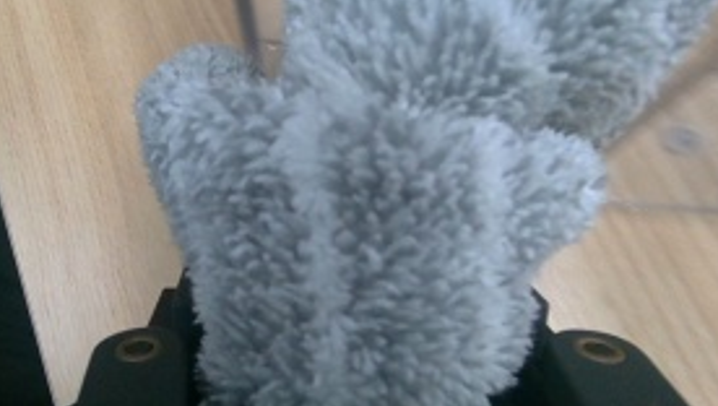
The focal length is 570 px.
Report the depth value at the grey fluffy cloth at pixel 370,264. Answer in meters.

The camera is 0.068 m from the grey fluffy cloth at pixel 370,264.

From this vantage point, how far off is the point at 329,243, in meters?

Maybe 0.068 m.

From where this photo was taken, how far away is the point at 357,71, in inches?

Looks like 2.7 in.

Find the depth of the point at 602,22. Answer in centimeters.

It's about 6.8 cm away.

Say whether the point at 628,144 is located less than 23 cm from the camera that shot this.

Yes

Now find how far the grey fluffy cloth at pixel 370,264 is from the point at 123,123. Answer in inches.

Best guess: 5.3 in.

